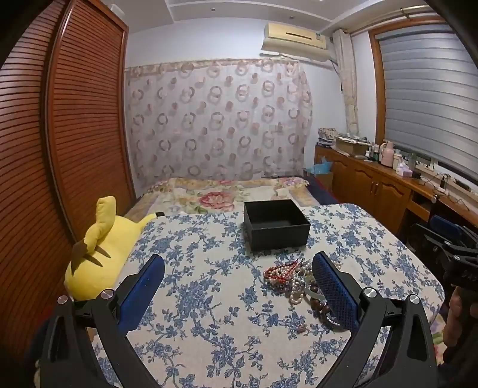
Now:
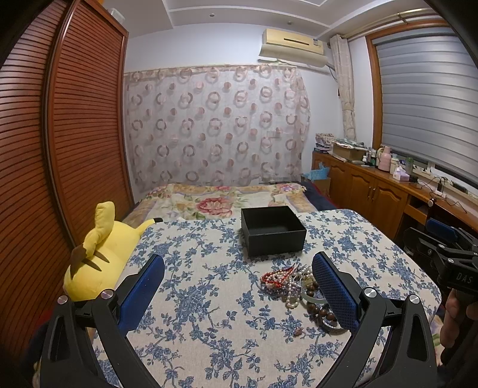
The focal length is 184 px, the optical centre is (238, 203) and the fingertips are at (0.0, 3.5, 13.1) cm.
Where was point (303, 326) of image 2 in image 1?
[307, 323]
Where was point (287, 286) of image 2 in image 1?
[291, 282]
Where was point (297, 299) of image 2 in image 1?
[300, 295]
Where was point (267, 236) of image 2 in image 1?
[270, 230]
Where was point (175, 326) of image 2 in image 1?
[176, 323]
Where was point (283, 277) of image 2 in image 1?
[287, 272]
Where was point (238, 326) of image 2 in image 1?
[240, 322]
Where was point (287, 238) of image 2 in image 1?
[290, 232]
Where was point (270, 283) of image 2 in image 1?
[273, 278]
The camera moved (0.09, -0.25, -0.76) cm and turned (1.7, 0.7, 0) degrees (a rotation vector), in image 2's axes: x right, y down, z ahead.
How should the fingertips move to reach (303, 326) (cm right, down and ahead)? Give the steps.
Match in image 1: (307, 323)
Lens distortion: too large to triangulate
Estimated depth ~ 22.2 cm
Right of the camera ~ 9.9 cm
Down from the camera ~ 18.9 cm
From the fingertips = (right, down, depth) - fingertips = (9.9, 18.9, 22.2) - (0.0, 3.5, 13.1) = (9.9, 15.4, 9.1) cm
Would the fingertips close on that exact spot? no
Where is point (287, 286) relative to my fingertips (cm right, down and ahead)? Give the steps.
Match in image 1: (291, 282)
Lens distortion: too large to triangulate
Estimated depth ~ 28.0 cm
Right of the camera ~ 8.2 cm
Down from the camera ~ 14.1 cm
From the fingertips = (right, down, depth) - fingertips = (8.2, 14.1, 28.0) - (0.0, 3.5, 13.1) = (8.2, 10.6, 14.9) cm
Would the fingertips close on that exact spot? no
